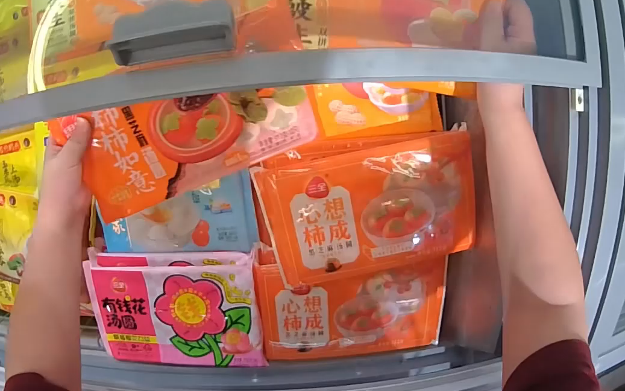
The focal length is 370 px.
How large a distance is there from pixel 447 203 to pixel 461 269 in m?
0.128

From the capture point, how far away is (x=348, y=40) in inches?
13.78

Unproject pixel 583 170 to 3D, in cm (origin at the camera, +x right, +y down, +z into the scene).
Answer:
(25.6, -2.2, 28.0)

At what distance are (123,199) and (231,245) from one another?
0.179m

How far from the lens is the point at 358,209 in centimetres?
44.2

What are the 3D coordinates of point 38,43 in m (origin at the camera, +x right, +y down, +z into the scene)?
(-0.364, -0.210, 0.372)

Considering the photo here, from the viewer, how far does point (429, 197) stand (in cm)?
43.9

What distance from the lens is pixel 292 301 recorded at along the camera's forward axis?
495 millimetres

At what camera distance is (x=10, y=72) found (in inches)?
18.05

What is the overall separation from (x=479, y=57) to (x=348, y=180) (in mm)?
229

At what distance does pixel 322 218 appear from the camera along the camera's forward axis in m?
0.445

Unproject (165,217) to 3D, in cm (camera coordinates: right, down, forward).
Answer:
(-20.5, 3.1, 49.3)

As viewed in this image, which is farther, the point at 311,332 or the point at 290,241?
the point at 311,332

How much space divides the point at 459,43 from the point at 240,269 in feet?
1.244

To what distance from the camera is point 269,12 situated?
309 mm

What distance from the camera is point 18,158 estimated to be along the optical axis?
0.499 m

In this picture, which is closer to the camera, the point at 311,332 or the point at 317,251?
the point at 317,251

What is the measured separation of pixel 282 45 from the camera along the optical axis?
32.4 cm

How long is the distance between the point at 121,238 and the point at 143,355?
0.188 metres

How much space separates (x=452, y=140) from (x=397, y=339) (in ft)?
0.962
